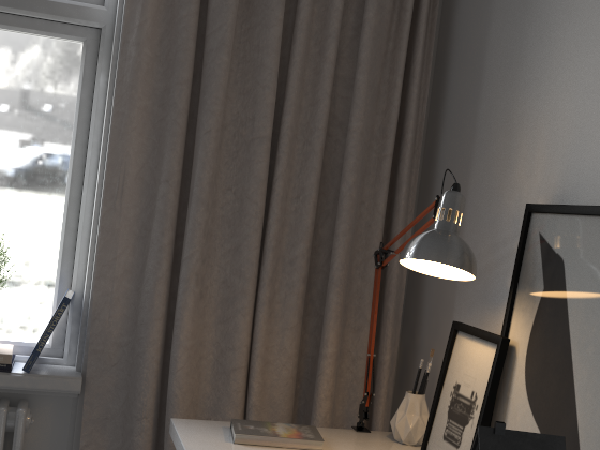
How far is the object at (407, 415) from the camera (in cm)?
237.6
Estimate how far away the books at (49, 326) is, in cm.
251.7
